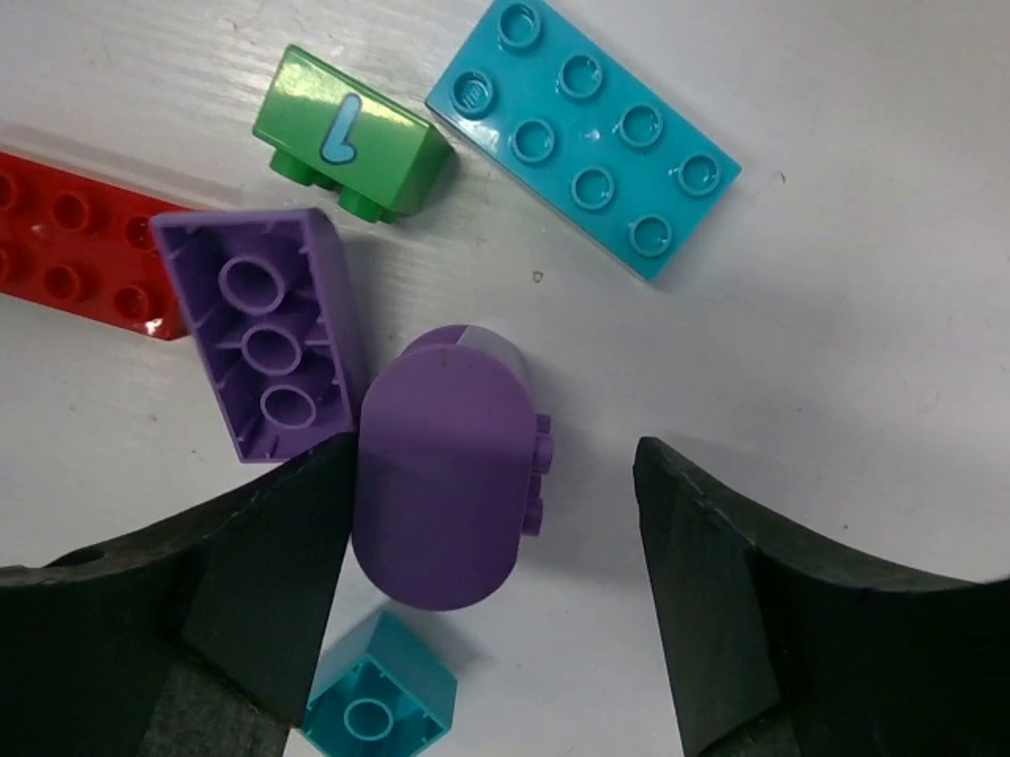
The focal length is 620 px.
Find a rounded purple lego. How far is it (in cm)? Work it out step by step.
Pixel: (453, 442)
Endpoints: (359, 461), (543, 474)
Apparent span = √((543 - 359)² + (474 - 461)²) = 184 px
True span ≈ 4.0 cm
Distance from the camera = focal length · true span / apparent span = 620 · 4.0 / 184 = 13.5 cm
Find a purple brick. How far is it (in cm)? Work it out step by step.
Pixel: (261, 283)
Endpoints: (198, 346), (350, 290)
Apparent span = √((350 - 198)² + (346 - 290)²) = 162 px
True span ≈ 3.6 cm
Distance from the camera = focal length · true span / apparent span = 620 · 3.6 / 162 = 13.8 cm
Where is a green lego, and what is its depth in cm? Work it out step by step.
Pixel: (338, 134)
Endpoints: (267, 98), (428, 189)
Apparent span = √((428 - 267)² + (189 - 98)²) = 185 px
True span ≈ 3.7 cm
Distance from the camera = focal length · true span / apparent span = 620 · 3.7 / 185 = 12.4 cm
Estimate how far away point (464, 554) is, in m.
0.133
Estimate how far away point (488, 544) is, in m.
0.132
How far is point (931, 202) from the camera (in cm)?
15.0
